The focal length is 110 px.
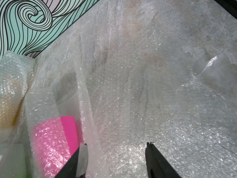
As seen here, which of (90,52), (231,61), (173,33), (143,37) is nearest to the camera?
(231,61)

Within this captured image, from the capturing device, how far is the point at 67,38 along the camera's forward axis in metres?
0.394

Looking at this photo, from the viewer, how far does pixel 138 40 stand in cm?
27.2

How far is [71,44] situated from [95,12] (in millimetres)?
133

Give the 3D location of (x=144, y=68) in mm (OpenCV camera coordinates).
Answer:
(59, -44, 245)

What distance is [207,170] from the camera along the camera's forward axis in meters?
0.165

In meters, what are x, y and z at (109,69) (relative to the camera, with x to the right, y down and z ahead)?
(-0.025, -0.049, 0.282)

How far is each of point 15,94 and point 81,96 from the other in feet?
0.976

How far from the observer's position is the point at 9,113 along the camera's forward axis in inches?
14.27

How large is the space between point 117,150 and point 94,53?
0.827 feet

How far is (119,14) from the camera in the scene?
32.5 cm

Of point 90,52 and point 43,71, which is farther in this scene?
point 43,71

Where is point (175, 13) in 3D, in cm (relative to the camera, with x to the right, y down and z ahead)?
(13.3, -16.4, 25.5)

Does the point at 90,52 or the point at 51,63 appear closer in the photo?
the point at 90,52

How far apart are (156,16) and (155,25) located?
0.027 meters

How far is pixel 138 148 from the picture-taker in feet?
0.671

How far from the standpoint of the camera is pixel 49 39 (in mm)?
458

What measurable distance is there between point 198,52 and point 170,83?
0.076 meters

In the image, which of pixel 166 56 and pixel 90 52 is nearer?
pixel 166 56

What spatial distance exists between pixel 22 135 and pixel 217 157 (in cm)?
50.5

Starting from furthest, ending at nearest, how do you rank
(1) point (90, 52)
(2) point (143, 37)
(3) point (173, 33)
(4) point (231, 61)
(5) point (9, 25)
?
1. (5) point (9, 25)
2. (1) point (90, 52)
3. (2) point (143, 37)
4. (3) point (173, 33)
5. (4) point (231, 61)

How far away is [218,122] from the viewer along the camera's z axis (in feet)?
0.575

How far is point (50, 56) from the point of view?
0.407 meters
